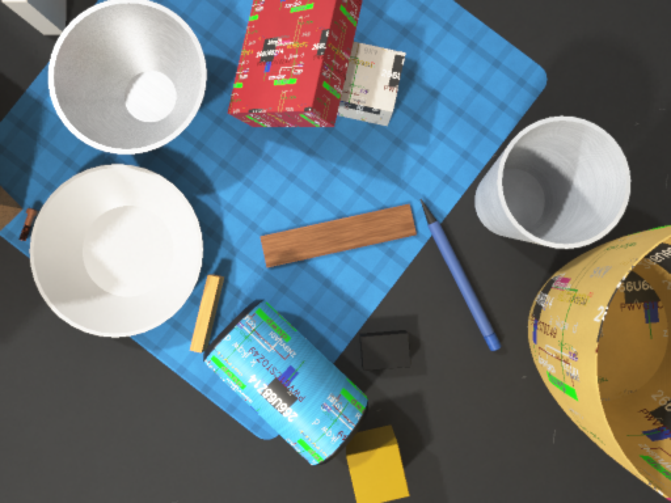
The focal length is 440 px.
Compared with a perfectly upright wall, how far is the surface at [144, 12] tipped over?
34°

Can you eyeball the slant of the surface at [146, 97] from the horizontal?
0°

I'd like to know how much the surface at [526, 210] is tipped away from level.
0°

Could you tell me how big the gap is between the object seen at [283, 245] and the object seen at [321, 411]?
0.031 meters

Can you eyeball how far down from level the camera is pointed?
88°

